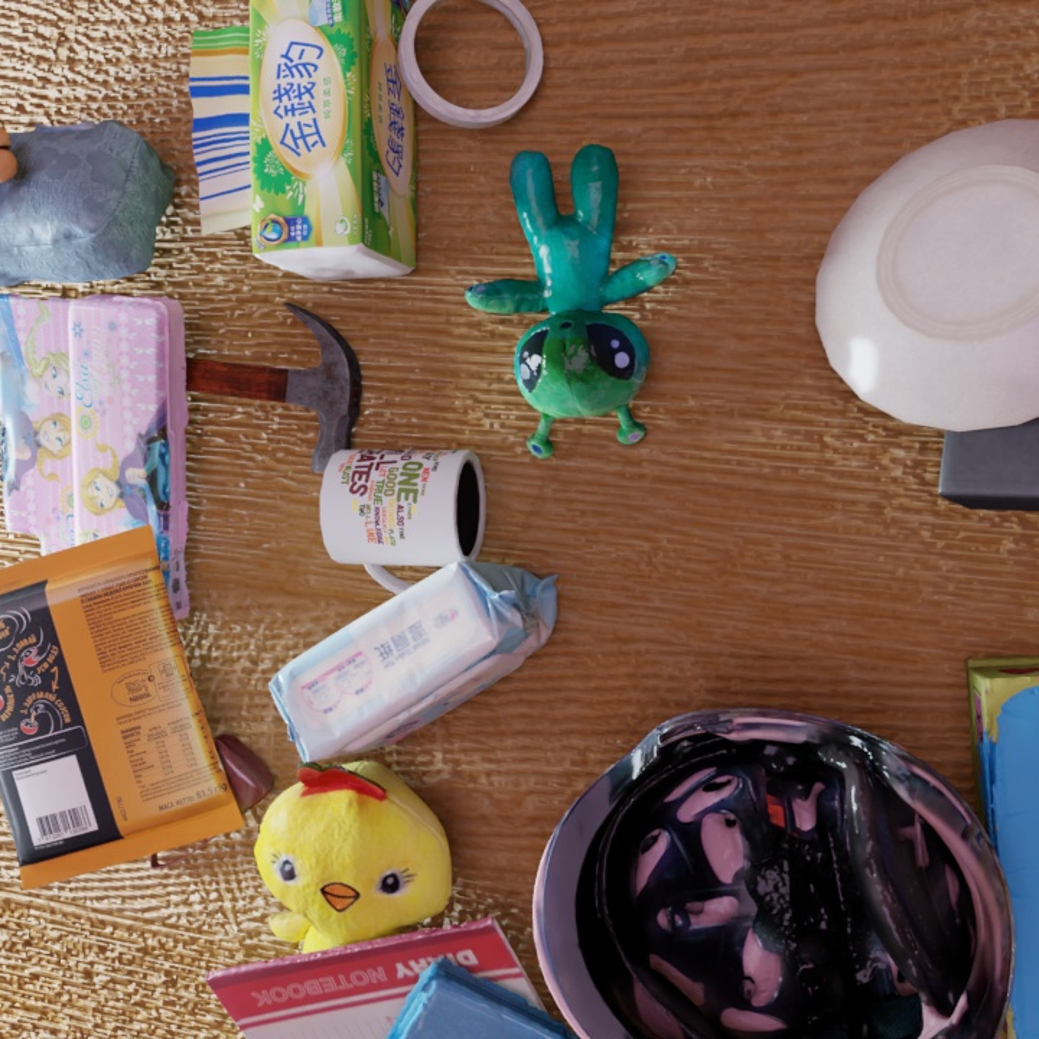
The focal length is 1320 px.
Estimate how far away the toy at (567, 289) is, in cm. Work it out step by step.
Opposite edges: (593, 144), (538, 458)
True size ≈ 19.9 cm
Size in the image = √((593 - 538)² + (458 - 144)²) = 319 px
Distance from the camera = focal length · true size / size in the image = 1320 · 19.9 / 319 = 82.3 cm
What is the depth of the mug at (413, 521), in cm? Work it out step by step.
Opposite edges: (319, 521), (485, 521)
True size ≈ 10.9 cm
Size in the image = 485 - 319 = 166 px
Distance from the camera = focal length · true size / size in the image = 1320 · 10.9 / 166 = 86.7 cm
